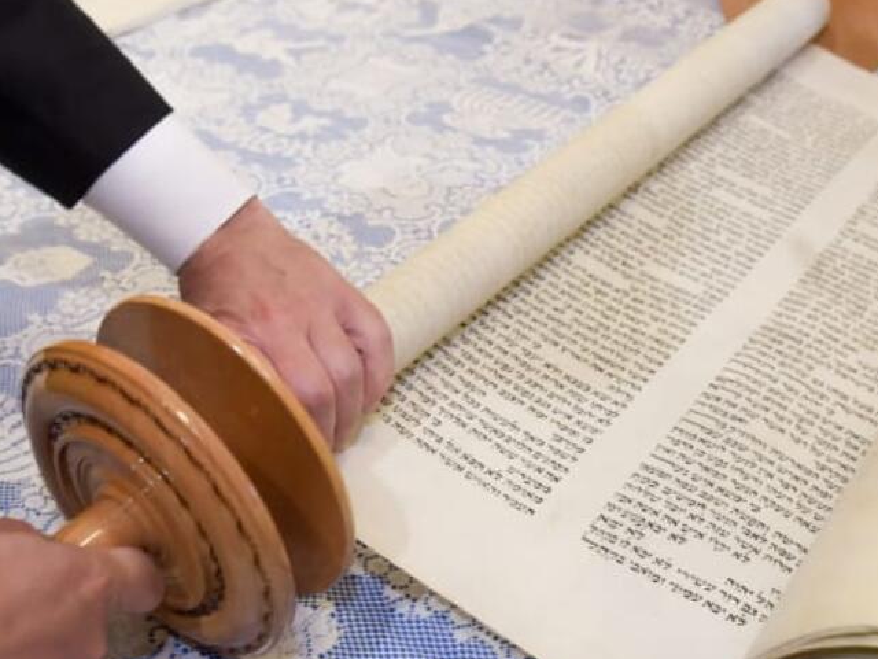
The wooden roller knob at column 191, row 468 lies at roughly 61 cm from the camera.
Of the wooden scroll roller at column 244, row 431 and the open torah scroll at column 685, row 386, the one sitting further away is the open torah scroll.
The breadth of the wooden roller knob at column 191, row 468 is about 16 cm.
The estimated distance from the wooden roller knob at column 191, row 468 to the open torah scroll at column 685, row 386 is 36 cm.
